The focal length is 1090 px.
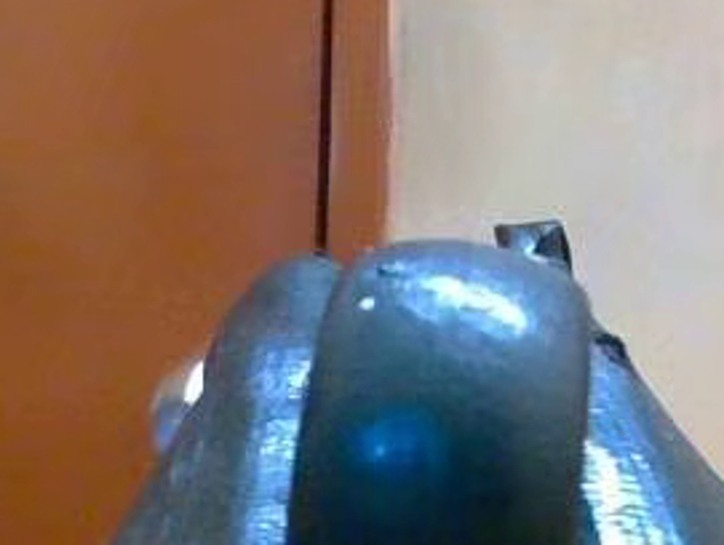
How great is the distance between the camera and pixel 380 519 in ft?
0.187

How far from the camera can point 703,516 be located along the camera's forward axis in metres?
0.066

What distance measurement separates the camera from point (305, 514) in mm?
59

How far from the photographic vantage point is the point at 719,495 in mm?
70

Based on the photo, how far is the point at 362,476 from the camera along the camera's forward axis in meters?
0.057

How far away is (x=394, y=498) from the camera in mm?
57

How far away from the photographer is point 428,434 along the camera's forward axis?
2.23 inches

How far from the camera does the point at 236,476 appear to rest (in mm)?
66

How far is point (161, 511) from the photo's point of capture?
67 millimetres

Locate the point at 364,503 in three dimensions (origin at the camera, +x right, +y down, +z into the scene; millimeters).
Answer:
(0, 12, 57)
